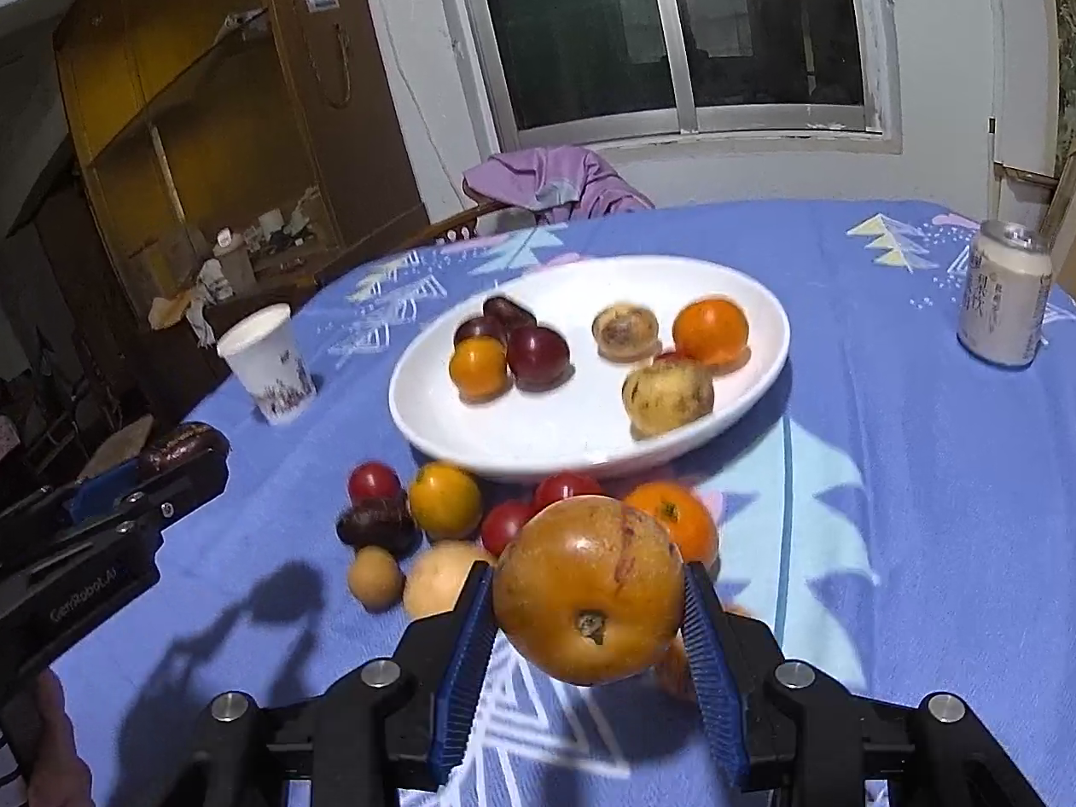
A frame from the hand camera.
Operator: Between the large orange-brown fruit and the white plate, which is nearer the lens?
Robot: The large orange-brown fruit sits closer.
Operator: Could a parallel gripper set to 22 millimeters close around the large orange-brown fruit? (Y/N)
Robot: N.
